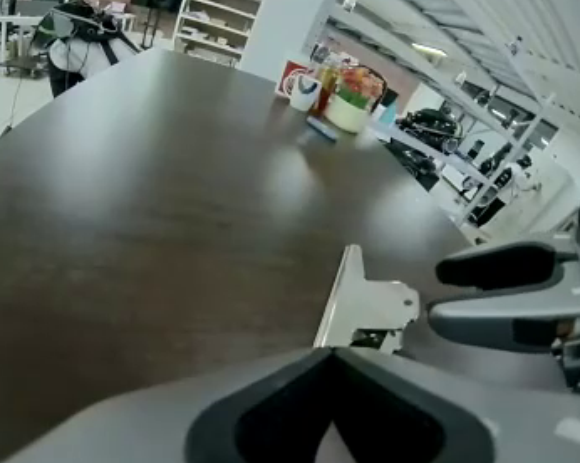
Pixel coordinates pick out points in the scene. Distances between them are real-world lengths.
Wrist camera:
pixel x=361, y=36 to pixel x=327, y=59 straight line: 88.7 cm.
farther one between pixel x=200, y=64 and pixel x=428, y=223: Pixel x=200, y=64.
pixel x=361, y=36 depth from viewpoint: 122.4 cm.
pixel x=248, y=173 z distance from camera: 34.0 cm.
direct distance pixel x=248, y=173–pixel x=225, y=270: 16.8 cm.
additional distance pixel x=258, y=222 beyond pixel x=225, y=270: 6.0 cm.
